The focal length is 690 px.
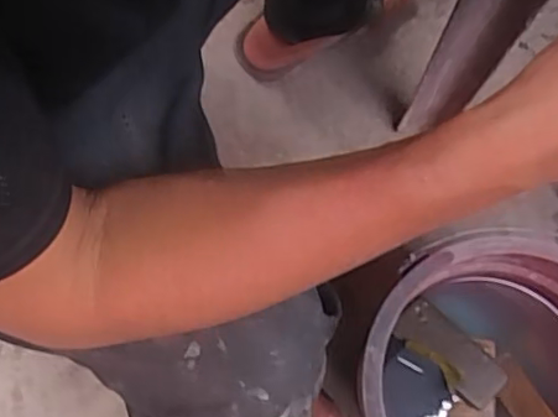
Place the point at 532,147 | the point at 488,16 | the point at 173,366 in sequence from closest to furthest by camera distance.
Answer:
the point at 532,147
the point at 173,366
the point at 488,16

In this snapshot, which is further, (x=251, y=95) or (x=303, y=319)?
(x=251, y=95)

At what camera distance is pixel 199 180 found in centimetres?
33.3

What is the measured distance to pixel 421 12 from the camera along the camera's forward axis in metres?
0.963

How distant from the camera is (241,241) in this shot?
310mm

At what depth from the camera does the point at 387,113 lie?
92.3 centimetres

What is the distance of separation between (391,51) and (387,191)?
26.66 inches

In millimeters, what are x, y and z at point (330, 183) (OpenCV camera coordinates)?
(23, -11, 314)

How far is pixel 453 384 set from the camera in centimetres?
69.2

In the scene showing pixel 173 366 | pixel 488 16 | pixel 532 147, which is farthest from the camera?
pixel 488 16

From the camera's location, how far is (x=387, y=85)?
935 mm

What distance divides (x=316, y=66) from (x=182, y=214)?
0.635 meters

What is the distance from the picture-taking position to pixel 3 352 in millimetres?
796

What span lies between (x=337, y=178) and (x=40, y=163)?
0.425ft

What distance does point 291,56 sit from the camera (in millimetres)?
875

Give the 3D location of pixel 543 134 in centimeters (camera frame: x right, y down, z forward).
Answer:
(11.1, -3.1, 30.4)

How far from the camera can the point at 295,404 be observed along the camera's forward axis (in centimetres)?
37.9

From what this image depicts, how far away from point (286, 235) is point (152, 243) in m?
0.061

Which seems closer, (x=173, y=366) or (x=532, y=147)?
(x=532, y=147)

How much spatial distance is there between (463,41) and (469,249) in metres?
0.227

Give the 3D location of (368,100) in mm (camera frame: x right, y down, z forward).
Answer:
(115, -140, 920)
